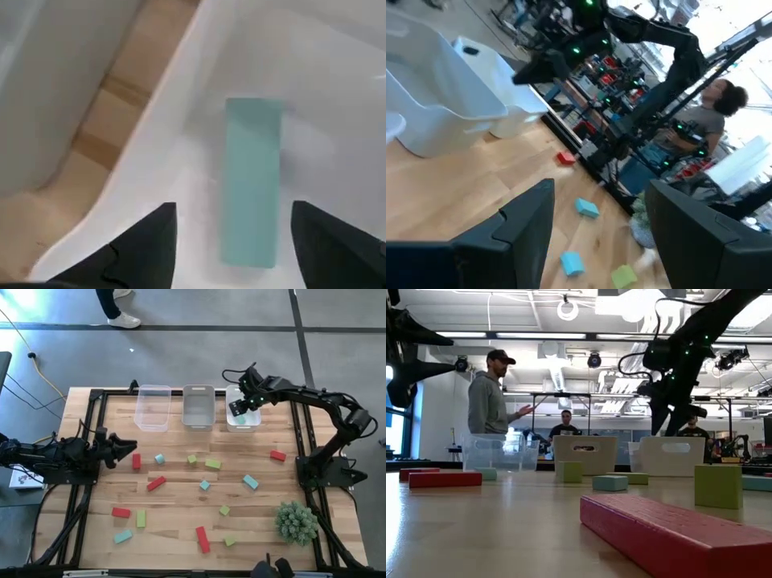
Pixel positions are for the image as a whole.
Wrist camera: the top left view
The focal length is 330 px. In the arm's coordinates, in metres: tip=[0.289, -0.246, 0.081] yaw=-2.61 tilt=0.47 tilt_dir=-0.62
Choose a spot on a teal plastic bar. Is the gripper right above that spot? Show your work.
Teal plastic bar: at (253, 181)
Where the gripper would land: (252, 201)
Error right in the picture ≈ 0.001 m
Error up in the picture ≈ 0.011 m
Picture right, in the arm's axes = (cos(yaw), sin(yaw)) = (cos(-2.61), sin(-2.61)) = (-0.862, -0.507)
Picture up, in the arm's axes = (-sin(yaw), cos(yaw)) = (0.507, -0.862)
Move = error right × picture right + error up × picture up = 0.001 × (-0.862, -0.507) + 0.011 × (0.507, -0.862) = (0.005, -0.010) m
New position = tip + move = (0.289, -0.246) + (0.005, -0.010) = (0.294, -0.256) m
Distance to move = √(0.005² + (-0.010)²) = 0.011 m
Lined up (within 0.02 m)? 0.011 < 0.02, so yes
